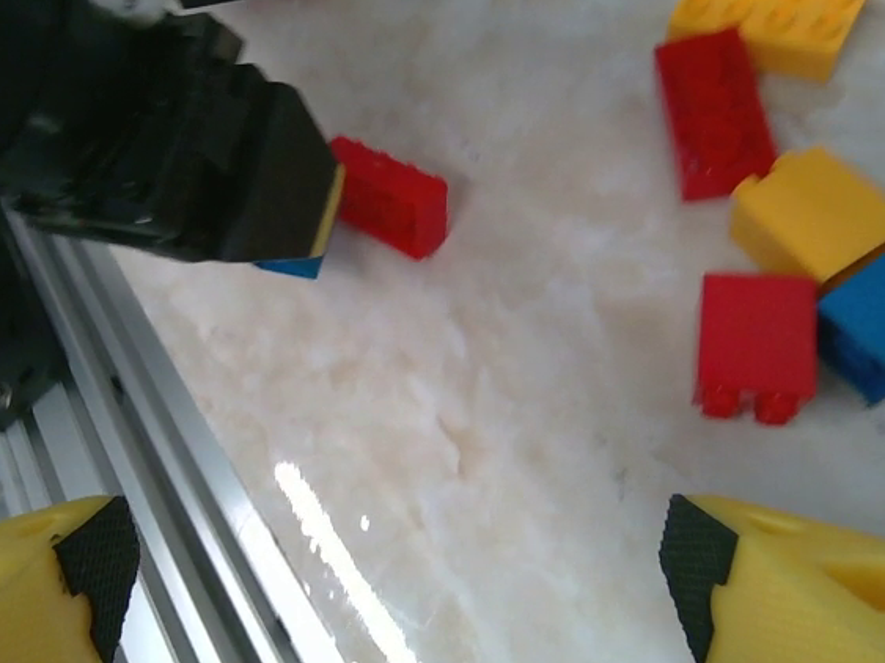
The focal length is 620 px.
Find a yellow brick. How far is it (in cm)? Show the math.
Location: (815, 217)
Endpoints: (775, 163), (846, 268)
Size in pixels = sqrt((846 - 775)^2 + (268 - 163)^2) = 127 px
Actual size: about 4.2 cm
Distance from the camera = focal length * actual size / size in pixels = 620 * 4.2 / 127 = 20.5 cm
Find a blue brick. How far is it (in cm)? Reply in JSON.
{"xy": [860, 311], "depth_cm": 18.1}
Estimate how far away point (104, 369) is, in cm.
33.0
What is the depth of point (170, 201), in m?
0.153
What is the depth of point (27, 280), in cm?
36.5
